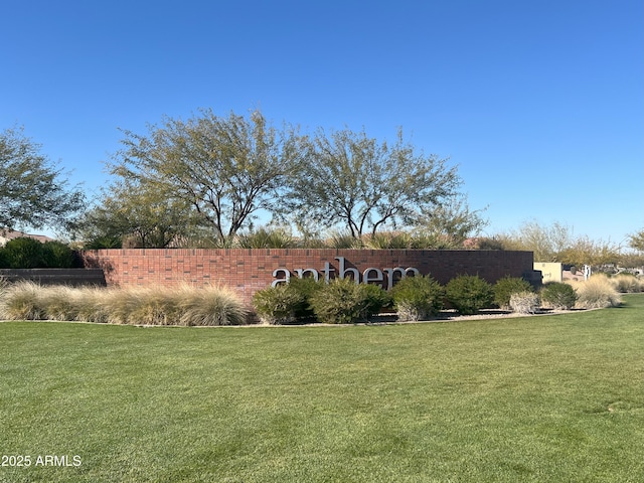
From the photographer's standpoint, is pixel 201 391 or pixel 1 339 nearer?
pixel 201 391

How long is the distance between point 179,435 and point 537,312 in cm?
1229

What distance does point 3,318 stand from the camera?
11.9 meters

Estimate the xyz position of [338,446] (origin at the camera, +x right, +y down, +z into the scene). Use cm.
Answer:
(14, 167, 390)

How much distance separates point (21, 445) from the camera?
154 inches

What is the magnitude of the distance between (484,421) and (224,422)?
7.93 feet

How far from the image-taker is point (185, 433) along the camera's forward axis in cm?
416

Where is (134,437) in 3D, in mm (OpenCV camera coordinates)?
(-1593, 1662, 4074)

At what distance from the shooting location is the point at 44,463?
361cm

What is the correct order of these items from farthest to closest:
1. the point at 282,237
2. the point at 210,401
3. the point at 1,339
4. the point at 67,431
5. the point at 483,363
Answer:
the point at 282,237, the point at 1,339, the point at 483,363, the point at 210,401, the point at 67,431

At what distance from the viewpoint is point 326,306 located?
11227 millimetres

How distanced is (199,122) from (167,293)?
359 inches

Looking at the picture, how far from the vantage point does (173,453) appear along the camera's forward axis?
12.4 ft

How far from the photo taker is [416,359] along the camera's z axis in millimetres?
7125

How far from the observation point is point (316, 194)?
21875 mm

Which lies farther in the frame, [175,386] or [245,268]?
[245,268]

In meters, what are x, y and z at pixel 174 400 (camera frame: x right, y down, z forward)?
(-1.55, 1.68, 5.05)

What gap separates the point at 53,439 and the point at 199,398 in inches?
56.9

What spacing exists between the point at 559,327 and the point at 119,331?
9548 millimetres

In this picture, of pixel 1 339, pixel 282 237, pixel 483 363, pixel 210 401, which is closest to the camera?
pixel 210 401

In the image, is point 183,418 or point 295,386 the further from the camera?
point 295,386

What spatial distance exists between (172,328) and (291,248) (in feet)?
17.1

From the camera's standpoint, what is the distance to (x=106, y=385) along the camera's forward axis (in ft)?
18.5
